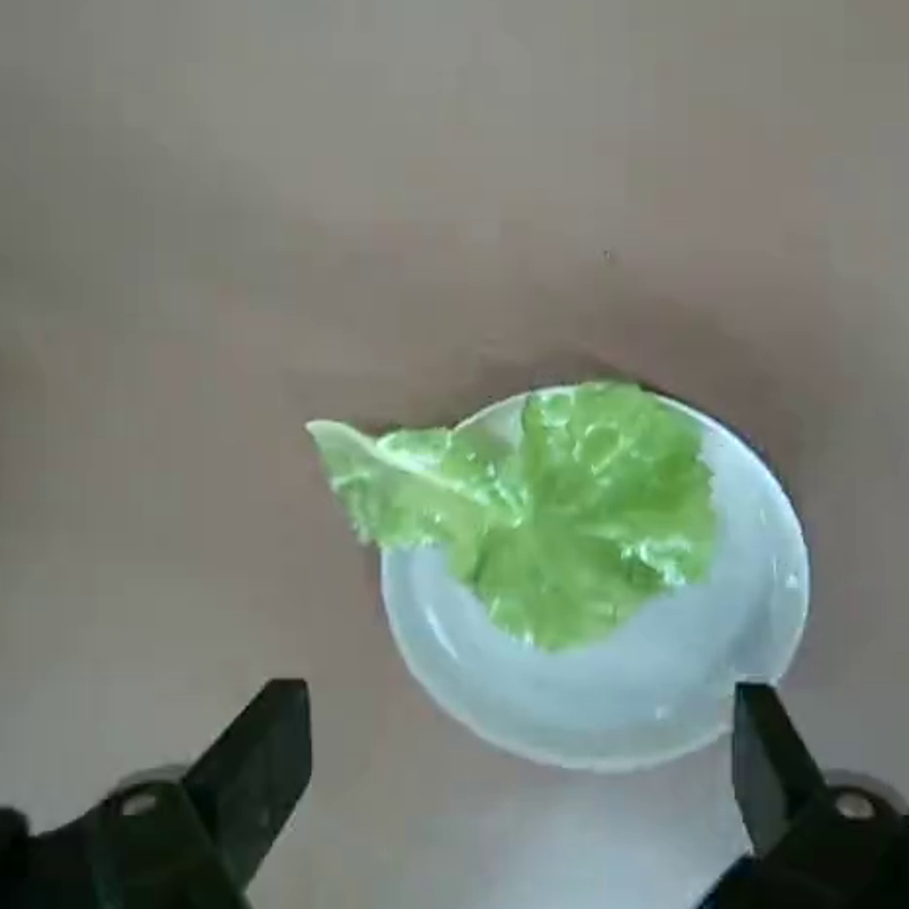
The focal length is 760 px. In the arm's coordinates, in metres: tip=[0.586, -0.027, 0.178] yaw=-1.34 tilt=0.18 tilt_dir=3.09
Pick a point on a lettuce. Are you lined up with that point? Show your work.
Lettuce: at (569, 526)
Spot straight below the gripper: (572, 456)
Offset right in the image ≈ -0.001 m
Offset up in the image ≈ -0.032 m
Image right, in the arm's axes = (cos(yaw), sin(yaw)) = (cos(-1.34), sin(-1.34)) = (0.229, -0.973)
Image up, in the arm's axes = (-sin(yaw), cos(yaw)) = (0.973, 0.229)
Move = offset right × image right + offset up × image up = -0.001 × (0.229, -0.973) + (-0.032) × (0.973, 0.229) = (-0.031, -0.006) m
New position = tip + move = (0.586, -0.027) + (-0.031, -0.006) = (0.555, -0.033) m
Distance to move = √((-0.031)² + (-0.006)²) = 0.032 m
Lined up (within 0.02 m)? 0.032 ≥ 0.02, so no
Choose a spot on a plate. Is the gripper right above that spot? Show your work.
Plate: at (629, 702)
Spot straight below the gripper: (572, 456)
Offset right in the image ≈ 0.026 m
Offset up in the image ≈ -0.122 m
Image right, in the arm's axes = (cos(yaw), sin(yaw)) = (cos(-1.34), sin(-1.34)) = (0.229, -0.973)
Image up, in the arm's axes = (-sin(yaw), cos(yaw)) = (0.973, 0.229)
Move = offset right × image right + offset up × image up = 0.026 × (0.229, -0.973) + (-0.122) × (0.973, 0.229) = (-0.113, -0.053) m
New position = tip + move = (0.586, -0.027) + (-0.113, -0.053) = (0.473, -0.080) m
Distance to move = √((-0.113)² + (-0.053)²) = 0.125 m
Lined up (within 0.02 m)? 0.125 ≥ 0.02, so no
